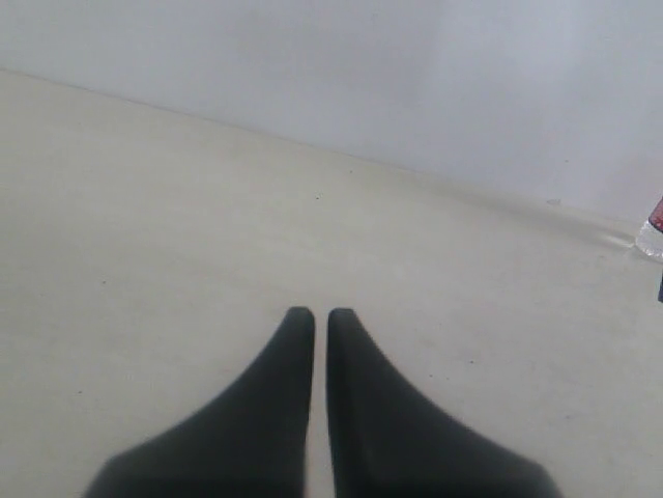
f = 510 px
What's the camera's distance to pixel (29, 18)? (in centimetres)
67.5 centimetres from the camera.
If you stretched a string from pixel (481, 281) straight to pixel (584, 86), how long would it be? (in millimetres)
I'd say 336 millimetres.
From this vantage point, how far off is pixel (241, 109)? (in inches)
28.7 inches, roughly.
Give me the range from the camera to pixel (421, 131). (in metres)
I'd estimate 0.731 metres.
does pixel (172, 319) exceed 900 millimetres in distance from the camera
No
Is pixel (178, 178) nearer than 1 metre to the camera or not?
Yes
